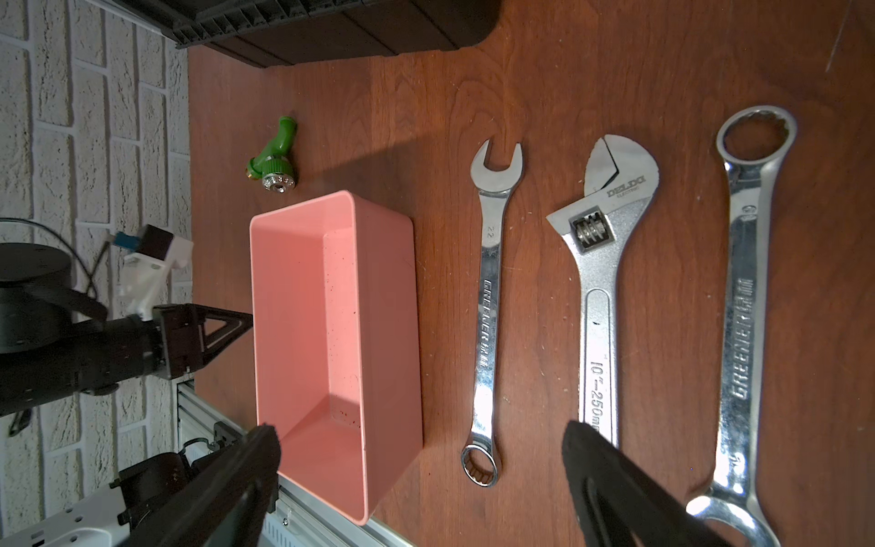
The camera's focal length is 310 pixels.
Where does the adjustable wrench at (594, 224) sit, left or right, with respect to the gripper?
Right.

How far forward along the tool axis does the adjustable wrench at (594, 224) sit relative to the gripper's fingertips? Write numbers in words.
One hundred twenty-four millimetres.

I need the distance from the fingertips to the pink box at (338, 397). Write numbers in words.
Two hundred ninety-six millimetres.

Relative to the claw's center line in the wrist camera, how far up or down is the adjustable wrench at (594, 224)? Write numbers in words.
Up: twenty-five millimetres.

